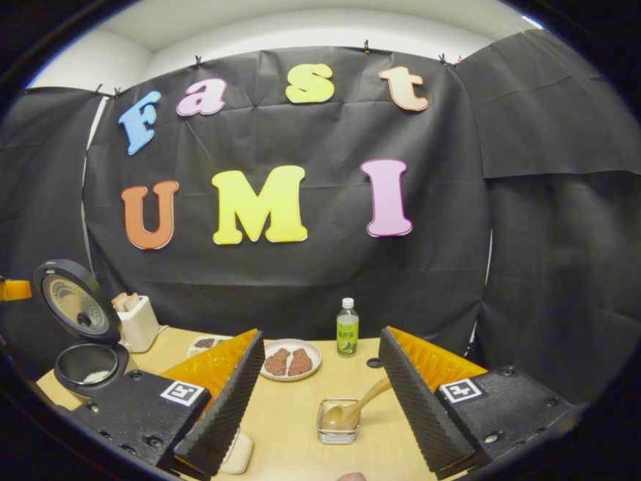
Looking at this photo, what's the depth of the surface at (351, 364)?
56.8 centimetres
What depth does the camera see the surface at (220, 140) at?
78.1 centimetres
For this image, determine the depth of the surface at (323, 220).
81.1 centimetres
Tell me the distance from the camera to the surface at (174, 266).
78.9 centimetres
Need depth of the surface at (310, 142) from the camera.
80.4 centimetres
distance from camera to the surface at (335, 274)?
81.7 centimetres
Could you estimate how far the surface at (405, 258) is from the camera?
81.1 centimetres
